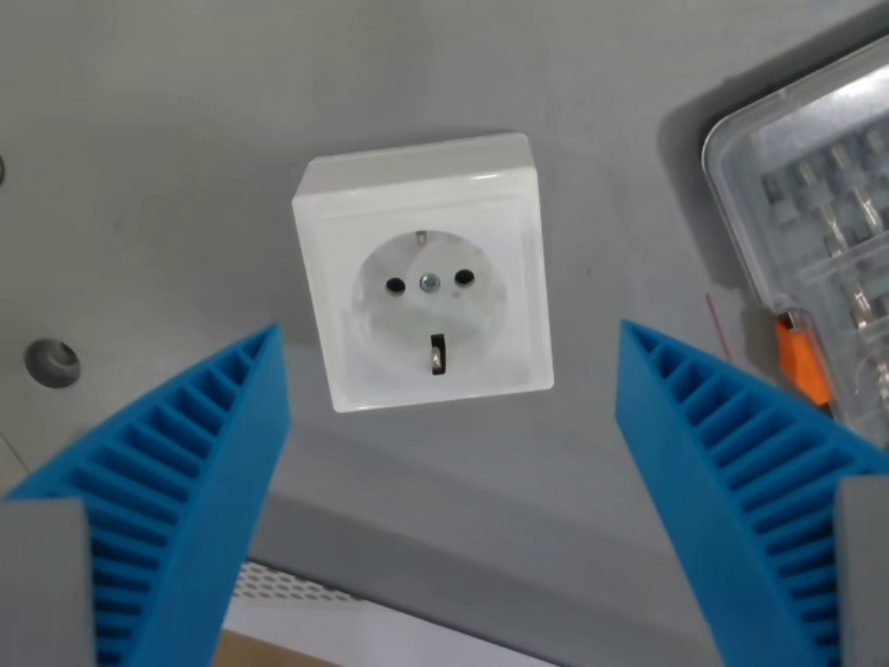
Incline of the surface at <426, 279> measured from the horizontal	3°
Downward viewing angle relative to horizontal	67°
